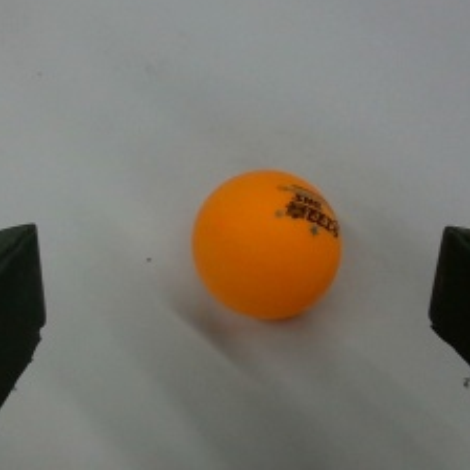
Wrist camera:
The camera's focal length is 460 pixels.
Before I do anything, I need to know how wide the orange ping-pong ball at x=267, y=244 is. I need it in centimeters. Leave out the unit.
3.7
How far off is the orange ping-pong ball at x=267, y=244 from whoever took this picture? I need it in centimeters. Leave out the unit.
10.5
